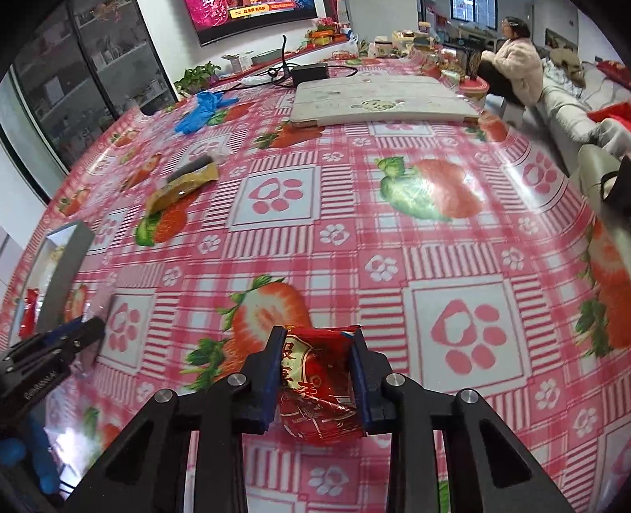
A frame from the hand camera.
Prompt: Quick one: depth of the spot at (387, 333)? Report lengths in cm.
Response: 12.4

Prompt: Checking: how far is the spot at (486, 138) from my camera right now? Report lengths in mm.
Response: 213

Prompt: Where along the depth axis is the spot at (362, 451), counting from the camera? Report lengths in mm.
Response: 91

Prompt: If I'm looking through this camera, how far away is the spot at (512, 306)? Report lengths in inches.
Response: 4.5

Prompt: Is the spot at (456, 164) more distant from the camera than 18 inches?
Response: no

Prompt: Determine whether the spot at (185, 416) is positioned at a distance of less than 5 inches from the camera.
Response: yes

